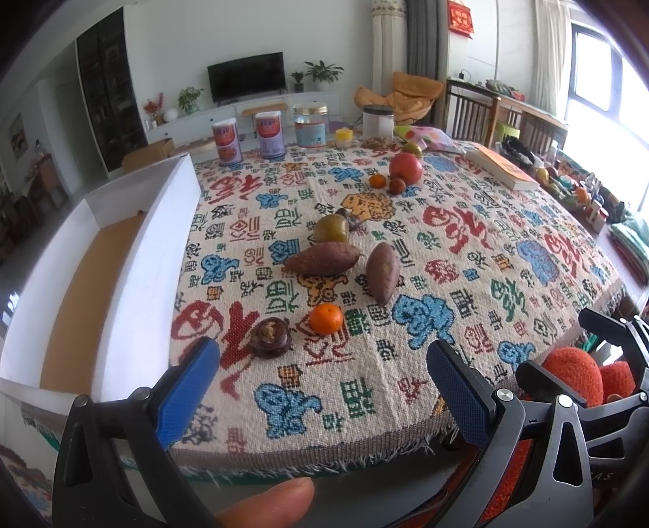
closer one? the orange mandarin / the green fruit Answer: The orange mandarin.
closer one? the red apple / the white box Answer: The white box.
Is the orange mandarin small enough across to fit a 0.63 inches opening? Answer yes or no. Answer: No.
